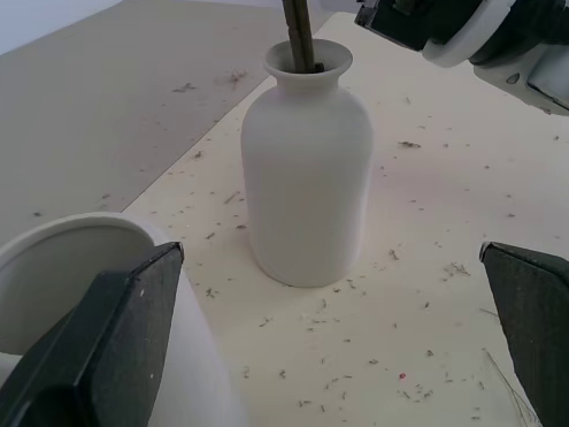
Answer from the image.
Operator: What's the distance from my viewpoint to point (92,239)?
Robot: Around 0.147 m.
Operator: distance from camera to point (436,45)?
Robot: 0.230 m from the camera.
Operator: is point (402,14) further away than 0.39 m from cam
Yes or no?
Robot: No.
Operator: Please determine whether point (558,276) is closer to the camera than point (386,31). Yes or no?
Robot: Yes.
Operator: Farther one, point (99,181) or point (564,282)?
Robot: Point (99,181) is deeper.
